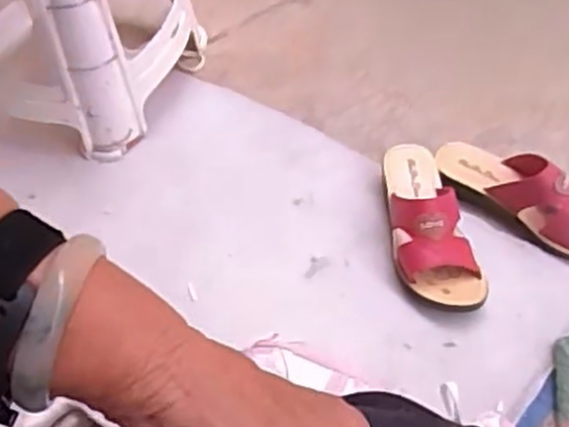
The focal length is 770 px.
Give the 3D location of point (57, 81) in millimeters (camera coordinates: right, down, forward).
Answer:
(-283, -165, 949)

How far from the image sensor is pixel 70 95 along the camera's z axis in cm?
95.5

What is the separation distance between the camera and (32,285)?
0.259 m

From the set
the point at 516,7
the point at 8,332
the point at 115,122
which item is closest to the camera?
the point at 8,332

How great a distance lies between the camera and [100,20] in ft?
3.004

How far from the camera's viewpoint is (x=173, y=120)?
1050 mm

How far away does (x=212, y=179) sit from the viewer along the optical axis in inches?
39.22

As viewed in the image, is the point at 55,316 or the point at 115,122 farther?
the point at 115,122

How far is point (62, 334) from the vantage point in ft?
0.836

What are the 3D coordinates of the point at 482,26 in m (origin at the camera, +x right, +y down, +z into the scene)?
(0.277, -0.263, 1.102)

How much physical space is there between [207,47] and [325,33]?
177 mm

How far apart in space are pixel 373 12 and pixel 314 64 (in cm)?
13.1

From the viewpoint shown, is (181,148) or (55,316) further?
(181,148)

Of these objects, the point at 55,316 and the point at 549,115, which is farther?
the point at 549,115

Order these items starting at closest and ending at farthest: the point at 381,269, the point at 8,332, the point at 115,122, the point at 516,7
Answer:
the point at 8,332 → the point at 381,269 → the point at 115,122 → the point at 516,7

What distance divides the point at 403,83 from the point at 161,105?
1.098 ft

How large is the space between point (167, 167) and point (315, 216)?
0.209 metres

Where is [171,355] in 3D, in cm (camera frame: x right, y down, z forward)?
(-3.9, 4.9, 26.5)

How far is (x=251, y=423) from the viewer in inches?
10.27

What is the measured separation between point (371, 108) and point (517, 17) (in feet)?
0.835

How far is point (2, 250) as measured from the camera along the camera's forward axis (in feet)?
0.865

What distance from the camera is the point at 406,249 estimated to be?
85.0 cm

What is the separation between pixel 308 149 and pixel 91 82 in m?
0.288
